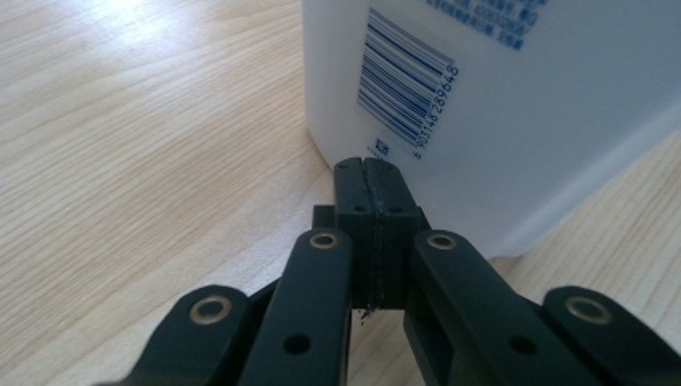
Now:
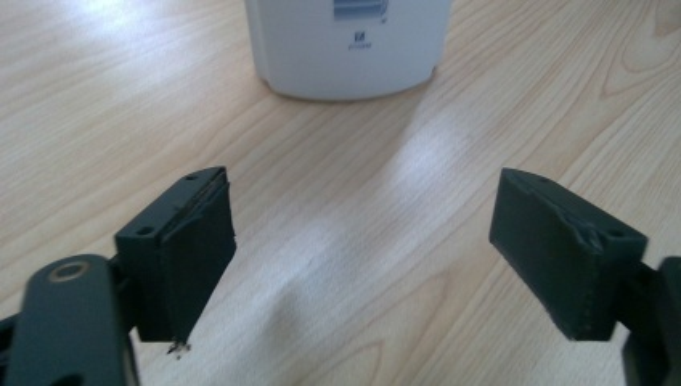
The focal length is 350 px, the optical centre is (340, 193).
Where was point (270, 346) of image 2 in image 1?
out of view
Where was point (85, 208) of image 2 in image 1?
[150, 291]
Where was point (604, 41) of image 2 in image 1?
out of view
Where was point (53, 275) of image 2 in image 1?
on the gripper
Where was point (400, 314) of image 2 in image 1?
out of view
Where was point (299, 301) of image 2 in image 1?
out of view
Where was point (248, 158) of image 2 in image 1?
hidden
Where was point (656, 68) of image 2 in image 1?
out of view
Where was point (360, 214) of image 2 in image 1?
hidden
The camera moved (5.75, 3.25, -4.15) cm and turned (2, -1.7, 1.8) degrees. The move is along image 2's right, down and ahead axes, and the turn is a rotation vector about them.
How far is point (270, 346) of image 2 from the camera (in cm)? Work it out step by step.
Match in image 1: out of view, so can't triangulate
Depth ≈ 13.2 cm
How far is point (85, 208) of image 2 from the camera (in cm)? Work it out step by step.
Match in image 1: (150, 291)
Lens distortion: small
Corrected for the turn = (150, 291) rotated by (-2, 1.7, -1.8) degrees = (165, 308)
Parallax in y = 308 - 208 = 100 px
Pixels from centre = 308 - 193 = 115 px
Depth = (focal length * move down - pixels from centre * move ahead) / parallax = (350 * 3.25 - 115 * (-4.15)) / 100 = (1137.5 - (-477.25)) / 100 = 1614.75 / 100 = 16.1 cm
